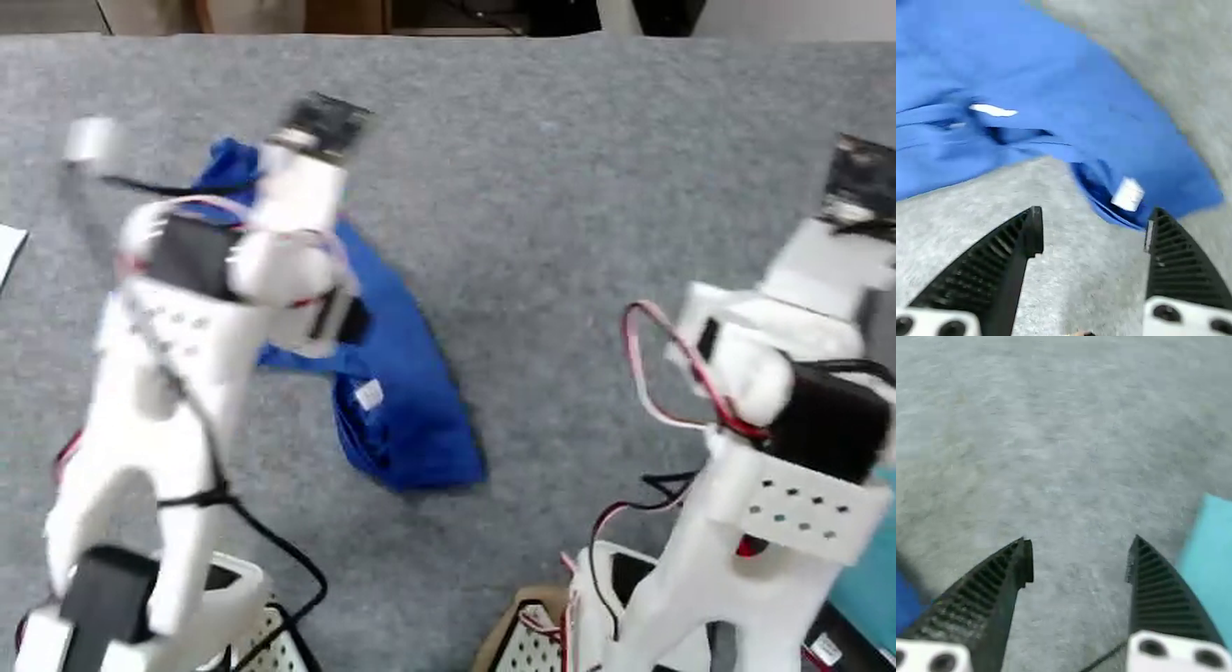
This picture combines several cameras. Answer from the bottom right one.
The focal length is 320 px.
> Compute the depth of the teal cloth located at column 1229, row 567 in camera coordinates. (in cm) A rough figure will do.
26cm.
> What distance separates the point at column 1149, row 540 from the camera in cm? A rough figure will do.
30cm.
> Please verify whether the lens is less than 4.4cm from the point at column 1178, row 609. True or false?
False.
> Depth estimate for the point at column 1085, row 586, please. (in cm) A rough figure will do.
30cm.
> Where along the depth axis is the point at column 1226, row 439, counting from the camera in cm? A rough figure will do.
32cm.
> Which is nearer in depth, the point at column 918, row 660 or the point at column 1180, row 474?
The point at column 918, row 660.
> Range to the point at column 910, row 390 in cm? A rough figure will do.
34cm.
